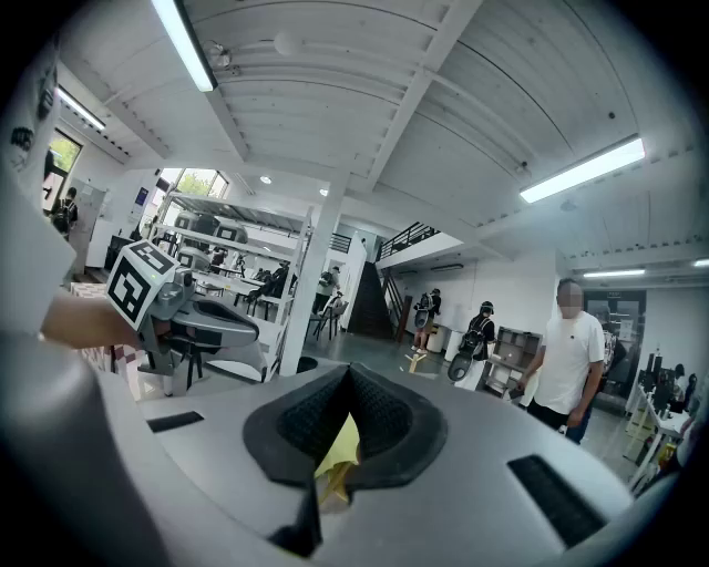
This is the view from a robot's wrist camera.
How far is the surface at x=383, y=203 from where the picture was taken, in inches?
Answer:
91.1in.
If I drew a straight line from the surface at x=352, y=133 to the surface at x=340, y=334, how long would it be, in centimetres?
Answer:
354.5cm.
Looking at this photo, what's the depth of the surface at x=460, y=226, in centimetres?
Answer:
249.6cm.
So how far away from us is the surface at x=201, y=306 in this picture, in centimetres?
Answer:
18.2cm.
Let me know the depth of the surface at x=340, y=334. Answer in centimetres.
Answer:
362.1cm.
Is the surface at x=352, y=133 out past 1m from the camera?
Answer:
Yep.
